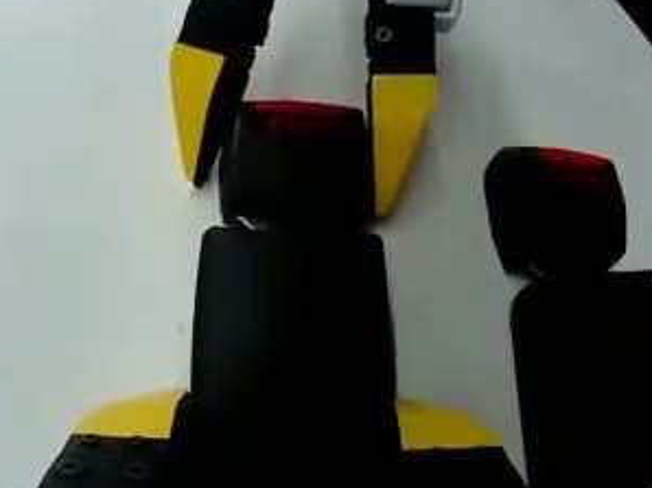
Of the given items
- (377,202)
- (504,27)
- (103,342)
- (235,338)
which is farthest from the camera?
(504,27)

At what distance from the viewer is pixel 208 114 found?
155mm

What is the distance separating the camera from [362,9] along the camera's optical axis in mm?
240

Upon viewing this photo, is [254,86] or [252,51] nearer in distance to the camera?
[252,51]

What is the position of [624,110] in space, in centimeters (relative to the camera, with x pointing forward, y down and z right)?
(22.2, -7.0, 17.7)

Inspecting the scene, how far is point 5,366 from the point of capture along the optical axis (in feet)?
0.407

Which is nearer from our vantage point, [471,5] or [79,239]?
[79,239]

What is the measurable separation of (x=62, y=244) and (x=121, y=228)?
0.078ft

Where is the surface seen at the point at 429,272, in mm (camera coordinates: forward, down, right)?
(159, 10, 36)

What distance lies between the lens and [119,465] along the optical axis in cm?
7.6

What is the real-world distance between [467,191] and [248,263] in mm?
101

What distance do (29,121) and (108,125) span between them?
0.143 ft

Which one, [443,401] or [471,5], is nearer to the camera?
[443,401]

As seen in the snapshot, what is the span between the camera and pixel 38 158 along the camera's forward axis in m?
0.167

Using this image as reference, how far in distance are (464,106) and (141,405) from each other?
7.26 inches

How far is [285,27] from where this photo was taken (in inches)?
8.85

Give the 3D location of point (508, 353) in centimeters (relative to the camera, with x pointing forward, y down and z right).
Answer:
(14.6, 3.8, 6.2)

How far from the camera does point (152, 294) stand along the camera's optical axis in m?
0.145

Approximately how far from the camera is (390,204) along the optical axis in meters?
0.172

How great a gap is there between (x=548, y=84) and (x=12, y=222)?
26.8 cm

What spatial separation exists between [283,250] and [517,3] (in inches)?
10.38

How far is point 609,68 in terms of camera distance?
0.242 meters

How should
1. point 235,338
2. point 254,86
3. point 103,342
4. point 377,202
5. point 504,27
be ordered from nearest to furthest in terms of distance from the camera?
point 235,338 → point 103,342 → point 377,202 → point 254,86 → point 504,27
